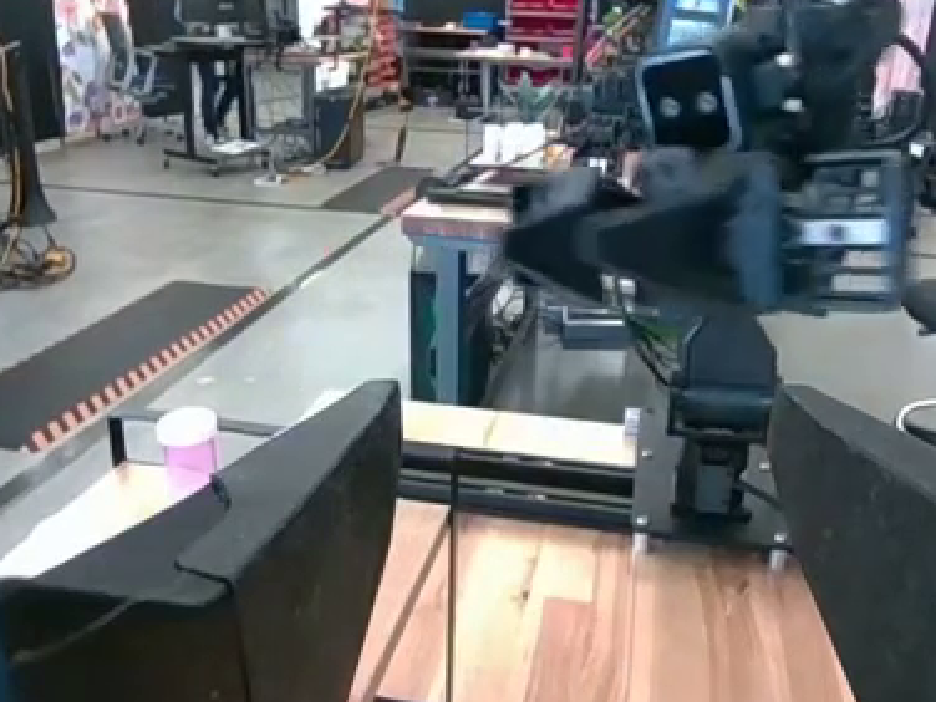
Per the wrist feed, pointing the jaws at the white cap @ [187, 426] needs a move down.
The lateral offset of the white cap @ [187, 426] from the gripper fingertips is 18cm to the left.
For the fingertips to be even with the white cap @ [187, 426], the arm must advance 25cm.
